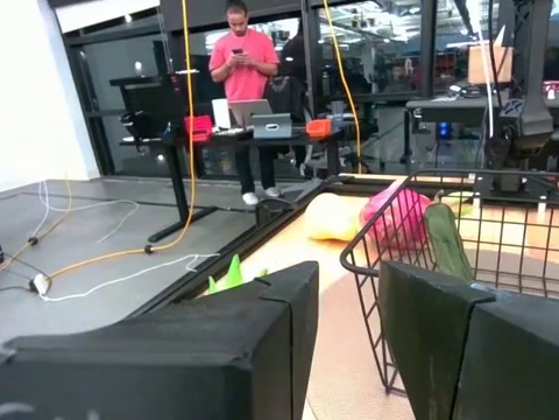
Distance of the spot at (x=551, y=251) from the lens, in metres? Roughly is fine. The camera is 0.5 m from the spot at (x=551, y=251).
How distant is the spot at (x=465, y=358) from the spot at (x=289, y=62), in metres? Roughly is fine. roughly 3.4 m
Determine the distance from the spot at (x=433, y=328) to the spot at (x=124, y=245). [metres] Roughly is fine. Approximately 3.1 m.
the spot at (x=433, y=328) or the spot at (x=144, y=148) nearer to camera The spot at (x=433, y=328).
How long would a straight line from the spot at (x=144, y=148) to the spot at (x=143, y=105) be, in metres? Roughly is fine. ~0.3 m
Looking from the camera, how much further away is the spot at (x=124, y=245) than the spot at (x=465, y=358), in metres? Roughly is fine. Roughly 2.9 m farther from the camera.
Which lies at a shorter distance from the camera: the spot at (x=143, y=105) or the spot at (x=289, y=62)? The spot at (x=143, y=105) is nearer.
